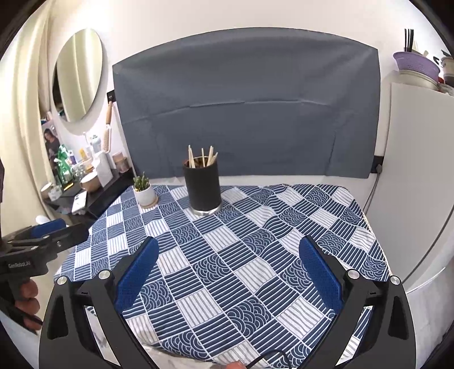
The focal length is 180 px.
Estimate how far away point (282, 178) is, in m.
0.719
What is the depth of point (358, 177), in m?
0.639
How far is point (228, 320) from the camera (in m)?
0.268
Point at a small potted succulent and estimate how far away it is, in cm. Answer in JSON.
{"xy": [145, 189], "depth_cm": 60.0}
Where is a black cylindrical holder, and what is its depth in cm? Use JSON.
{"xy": [202, 187], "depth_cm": 51.5}
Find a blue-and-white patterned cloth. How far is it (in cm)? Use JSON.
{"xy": [255, 236], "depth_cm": 46.4}
